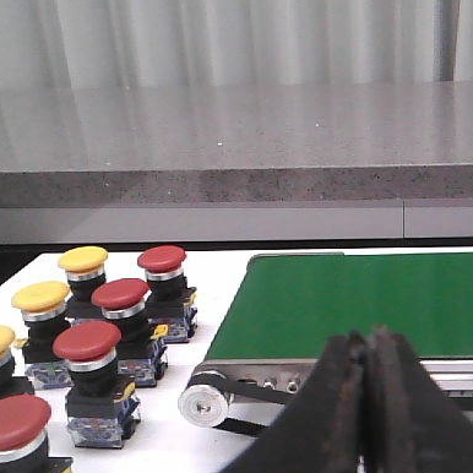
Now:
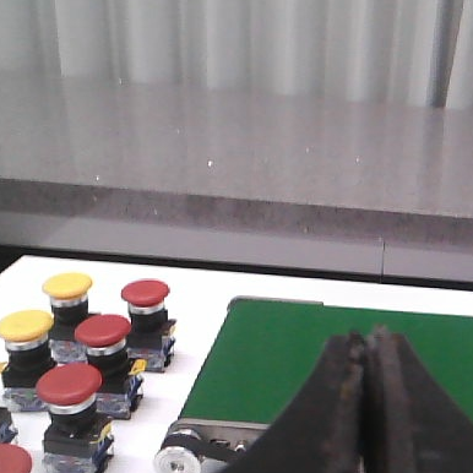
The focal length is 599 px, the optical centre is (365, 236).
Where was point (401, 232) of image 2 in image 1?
[419, 188]
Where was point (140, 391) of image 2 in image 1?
[164, 359]
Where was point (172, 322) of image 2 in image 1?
[192, 290]
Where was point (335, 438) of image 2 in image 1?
on the gripper
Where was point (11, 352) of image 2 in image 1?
[29, 324]
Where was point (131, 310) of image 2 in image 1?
[149, 277]
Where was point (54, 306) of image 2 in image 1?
[71, 281]
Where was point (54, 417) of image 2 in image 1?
[74, 376]
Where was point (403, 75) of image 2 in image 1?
[408, 52]
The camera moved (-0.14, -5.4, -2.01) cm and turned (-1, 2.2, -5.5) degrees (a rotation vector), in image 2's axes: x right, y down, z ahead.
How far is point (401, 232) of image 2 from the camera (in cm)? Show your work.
Same point in image 1: (419, 188)
Lens distortion: small
Without the rotation = (419, 188) rotated by (1, -2.2, 5.5) degrees = (401, 182)
Disparity in y = 182 − 232 = -50 px
Pixels from centre = 182 − 236 = -54 px
Depth = (focal length × move down − pixels from centre × move ahead) ÷ disparity = (599 × (-5.4) − (-54) × (-2.01)) ÷ (-50) = (-3234.6 − 108.54) ÷ (-50) = -3343.14 ÷ (-50) = 66.9 cm
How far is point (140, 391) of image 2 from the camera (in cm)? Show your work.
Same point in image 1: (164, 359)
Lens distortion: small
Without the rotation = (164, 359) rotated by (1, -2.2, 5.5) degrees = (128, 329)
Disparity in y = 329 − 391 = -62 px
Pixels from centre = 329 − 236 = 93 px
Depth = (focal length × move down − pixels from centre × move ahead) ÷ disparity = (599 × (-5.4) − 93 × (-2.01)) ÷ (-62) = (-3234.6 − (-186.93)) ÷ (-62) = -3047.67 ÷ (-62) = 49.2 cm
